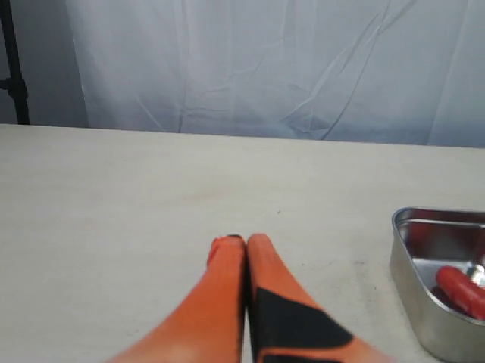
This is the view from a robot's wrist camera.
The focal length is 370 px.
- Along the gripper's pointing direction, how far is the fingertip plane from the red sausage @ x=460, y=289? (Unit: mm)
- 194 mm
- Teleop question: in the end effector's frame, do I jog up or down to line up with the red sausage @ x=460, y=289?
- Down
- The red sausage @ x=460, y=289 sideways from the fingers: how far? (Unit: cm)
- Right by 20.7 cm
